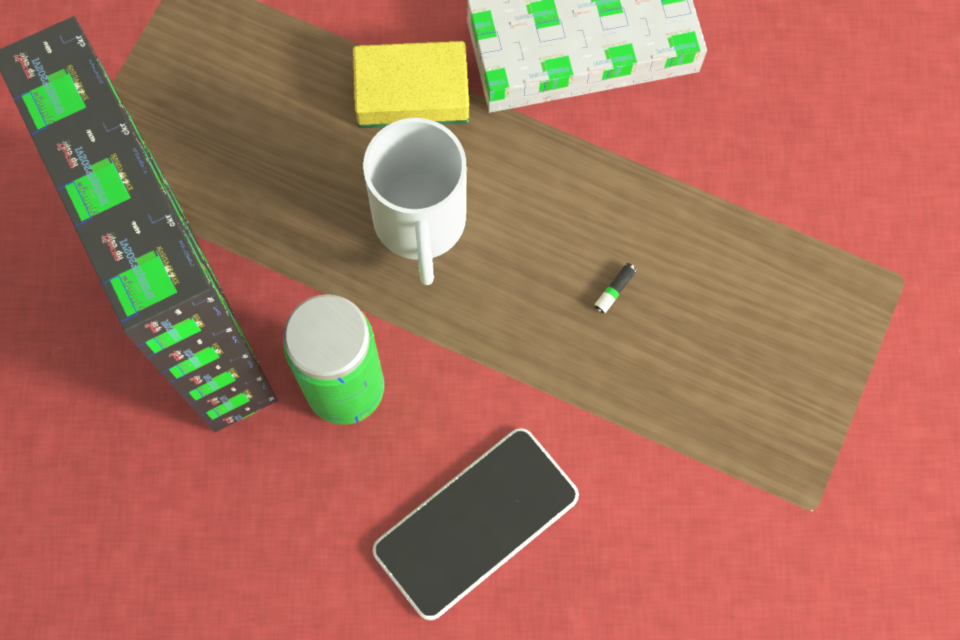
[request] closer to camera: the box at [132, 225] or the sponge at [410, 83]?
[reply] The box
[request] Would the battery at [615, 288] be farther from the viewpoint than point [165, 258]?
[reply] Yes
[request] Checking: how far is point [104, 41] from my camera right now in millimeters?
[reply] Approximately 1098 mm
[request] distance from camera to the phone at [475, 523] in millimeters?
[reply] Approximately 984 mm
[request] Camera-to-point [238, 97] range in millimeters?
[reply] Approximately 1086 mm
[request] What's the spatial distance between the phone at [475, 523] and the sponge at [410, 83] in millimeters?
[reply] Approximately 350 mm
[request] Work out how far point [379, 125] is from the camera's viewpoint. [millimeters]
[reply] Approximately 1076 mm
